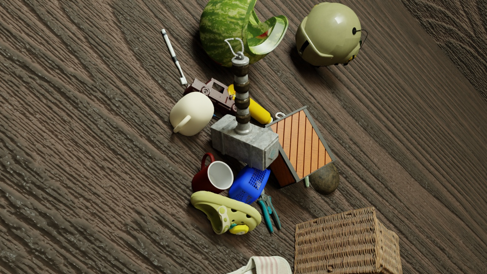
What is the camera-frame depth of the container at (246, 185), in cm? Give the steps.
Edges: (265, 168), (248, 204)
Physical size across the view ≈ 10.5 cm
Size in the image = sqrt((265 - 248)^2 + (204 - 168)^2) = 40 px
Focal length ≈ 350 px
Depth = focal length * physical size / size in the image = 350 * 10.5 / 40 = 91.9 cm
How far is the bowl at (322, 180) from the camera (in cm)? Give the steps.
Edges: (312, 186), (337, 170)
Physical size across the view ≈ 10.0 cm
Size in the image = sqrt((337 - 312)^2 + (186 - 170)^2) = 30 px
Depth = focal length * physical size / size in the image = 350 * 10.0 / 30 = 116.7 cm
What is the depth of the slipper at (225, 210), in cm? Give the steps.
Edges: (190, 199), (260, 222)
Physical size across the view ≈ 18.0 cm
Size in the image = sqrt((260 - 190)^2 + (222 - 199)^2) = 74 px
Depth = focal length * physical size / size in the image = 350 * 18.0 / 74 = 85.1 cm
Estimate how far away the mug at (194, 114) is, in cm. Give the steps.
Edges: (208, 97), (173, 131)
Physical size across the view ≈ 12.8 cm
Size in the image = sqrt((208 - 173)^2 + (131 - 97)^2) = 49 px
Depth = focal length * physical size / size in the image = 350 * 12.8 / 49 = 91.4 cm
